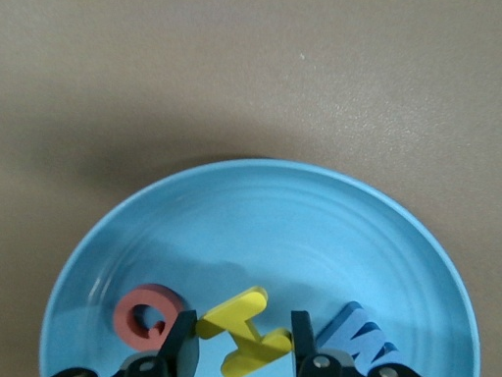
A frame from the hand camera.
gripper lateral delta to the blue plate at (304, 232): 2.8 centimetres to the right
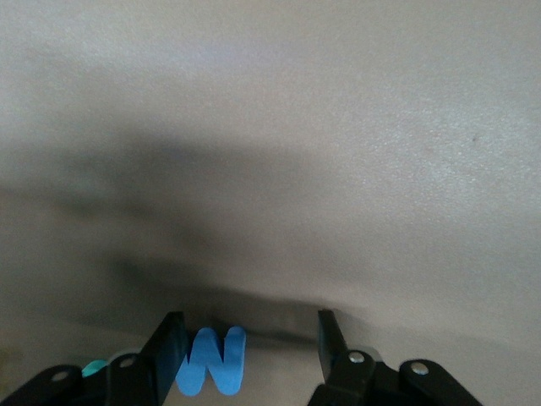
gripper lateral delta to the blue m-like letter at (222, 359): 1.2 centimetres to the left
